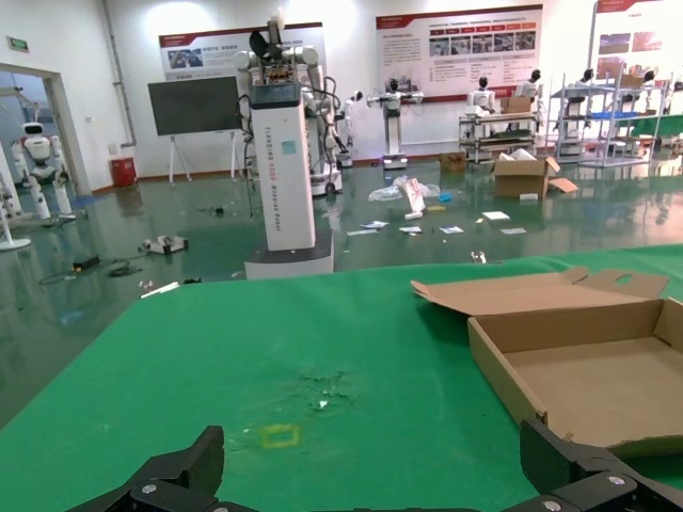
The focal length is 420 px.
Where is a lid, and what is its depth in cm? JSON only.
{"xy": [570, 288], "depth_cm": 62.4}
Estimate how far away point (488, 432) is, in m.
0.393
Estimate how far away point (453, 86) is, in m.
6.106
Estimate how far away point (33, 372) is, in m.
1.995
